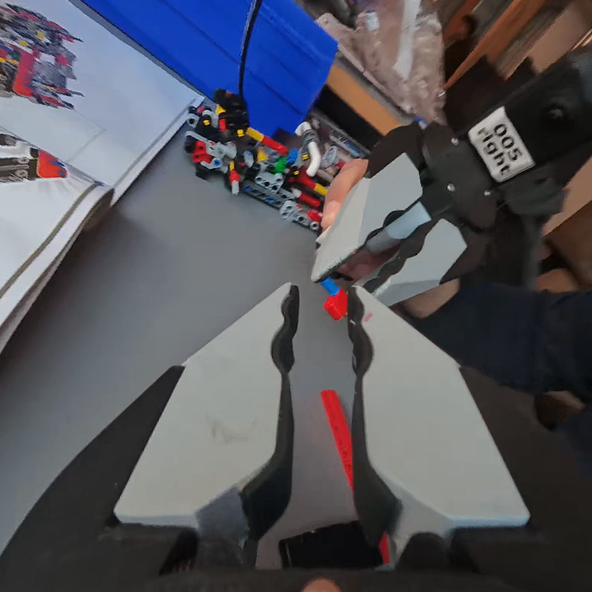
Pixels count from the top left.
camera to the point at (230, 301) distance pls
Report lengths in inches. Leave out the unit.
10.7
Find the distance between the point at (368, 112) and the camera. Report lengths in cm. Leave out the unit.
67.5
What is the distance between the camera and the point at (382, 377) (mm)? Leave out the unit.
90
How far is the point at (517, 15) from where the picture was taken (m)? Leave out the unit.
3.112
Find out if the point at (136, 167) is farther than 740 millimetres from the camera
no
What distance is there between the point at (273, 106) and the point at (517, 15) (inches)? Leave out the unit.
146.1
